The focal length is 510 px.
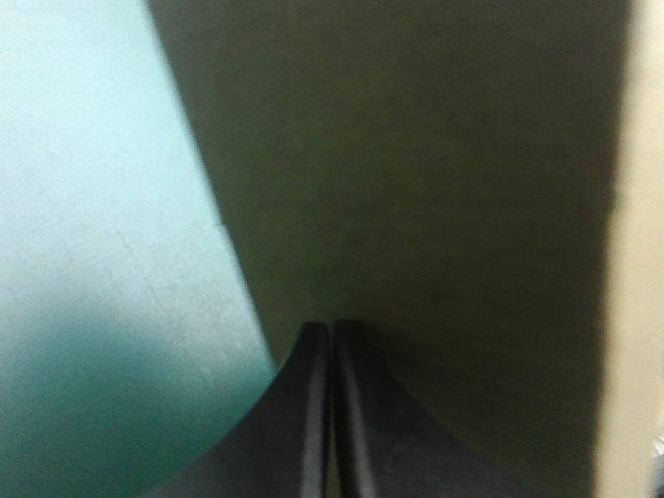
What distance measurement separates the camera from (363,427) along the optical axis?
0.244 ft

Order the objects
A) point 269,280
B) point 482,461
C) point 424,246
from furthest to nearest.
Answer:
point 269,280 → point 424,246 → point 482,461

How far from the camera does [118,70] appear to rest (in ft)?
1.531

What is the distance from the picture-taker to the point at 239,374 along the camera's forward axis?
43.2 centimetres

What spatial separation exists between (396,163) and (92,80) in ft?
1.392

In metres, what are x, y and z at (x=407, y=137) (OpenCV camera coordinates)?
(0.014, -0.015, 0.087)

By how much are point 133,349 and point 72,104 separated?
203 millimetres

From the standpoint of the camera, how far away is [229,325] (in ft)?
1.444

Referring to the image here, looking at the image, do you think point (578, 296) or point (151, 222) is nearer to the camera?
point (578, 296)

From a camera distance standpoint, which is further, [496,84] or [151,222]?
[151,222]

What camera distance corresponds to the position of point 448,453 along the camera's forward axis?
67mm

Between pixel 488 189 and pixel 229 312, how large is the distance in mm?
389

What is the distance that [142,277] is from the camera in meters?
0.396

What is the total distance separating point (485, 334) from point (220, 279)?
14.85 inches

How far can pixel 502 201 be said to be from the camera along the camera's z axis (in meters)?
0.080

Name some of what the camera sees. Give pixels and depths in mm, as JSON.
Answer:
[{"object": "box", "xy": [415, 187], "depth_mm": 90}, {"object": "tabletop", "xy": [84, 208], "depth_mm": 385}]

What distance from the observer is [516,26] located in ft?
0.223

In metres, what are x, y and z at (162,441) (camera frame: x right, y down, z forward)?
(-0.115, 0.152, 0.361)
